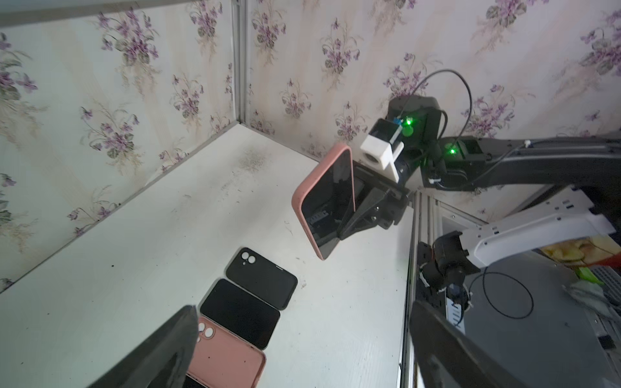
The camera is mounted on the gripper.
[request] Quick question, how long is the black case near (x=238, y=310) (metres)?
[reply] 0.14 m
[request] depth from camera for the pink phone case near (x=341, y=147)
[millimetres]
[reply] 190 mm
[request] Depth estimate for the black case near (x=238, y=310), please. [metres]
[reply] 0.43 m
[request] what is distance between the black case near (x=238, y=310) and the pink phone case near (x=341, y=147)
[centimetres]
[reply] 39 cm
